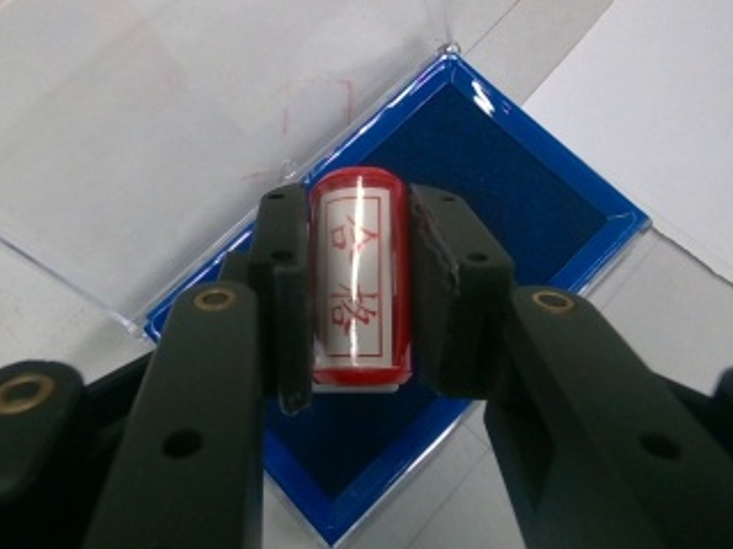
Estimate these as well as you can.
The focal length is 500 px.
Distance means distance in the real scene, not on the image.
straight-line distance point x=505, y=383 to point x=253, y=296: 0.043 m.
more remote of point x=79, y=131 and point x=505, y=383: Point x=79, y=131.
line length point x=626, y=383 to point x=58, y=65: 0.207 m.
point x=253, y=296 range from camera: 0.080 m.
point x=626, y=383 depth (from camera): 0.066 m.
